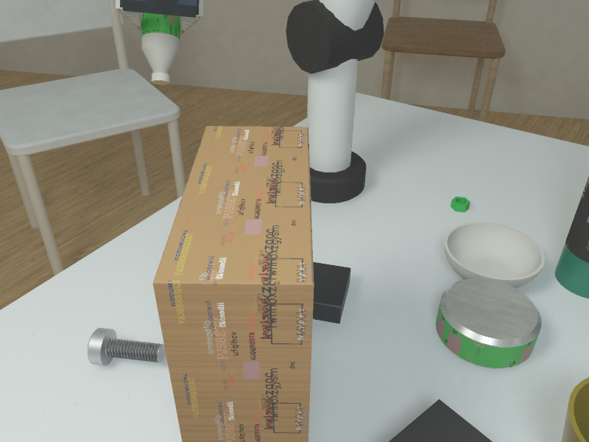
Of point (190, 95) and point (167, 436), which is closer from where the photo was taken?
point (167, 436)

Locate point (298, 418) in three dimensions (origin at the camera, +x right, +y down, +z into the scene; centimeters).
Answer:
(0.2, 9.9, 27.2)

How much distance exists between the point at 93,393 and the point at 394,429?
9.46 inches

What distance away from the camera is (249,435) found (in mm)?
280

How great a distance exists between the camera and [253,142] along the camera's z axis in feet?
1.08

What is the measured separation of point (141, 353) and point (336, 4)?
0.38 m

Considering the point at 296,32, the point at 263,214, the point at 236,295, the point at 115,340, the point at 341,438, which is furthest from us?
the point at 296,32

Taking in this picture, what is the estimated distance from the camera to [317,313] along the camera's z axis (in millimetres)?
498

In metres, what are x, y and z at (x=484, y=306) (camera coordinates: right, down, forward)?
(0.166, 0.074, 0.471)

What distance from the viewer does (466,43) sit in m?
1.97

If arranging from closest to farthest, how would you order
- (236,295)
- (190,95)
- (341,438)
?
(236,295) < (341,438) < (190,95)

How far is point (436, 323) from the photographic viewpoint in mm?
492

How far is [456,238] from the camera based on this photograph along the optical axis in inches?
22.76

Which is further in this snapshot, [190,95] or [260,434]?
[190,95]

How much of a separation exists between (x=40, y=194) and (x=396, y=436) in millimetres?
1236

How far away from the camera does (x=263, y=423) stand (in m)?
0.27

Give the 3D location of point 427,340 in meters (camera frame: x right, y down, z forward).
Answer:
(0.119, 0.107, 0.484)

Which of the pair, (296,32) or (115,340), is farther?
(296,32)

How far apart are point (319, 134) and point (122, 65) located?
1.25 meters

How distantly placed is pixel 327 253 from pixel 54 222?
1.48 metres

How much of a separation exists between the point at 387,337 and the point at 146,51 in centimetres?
65.4

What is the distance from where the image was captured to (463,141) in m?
0.82

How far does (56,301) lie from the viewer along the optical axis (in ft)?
1.71
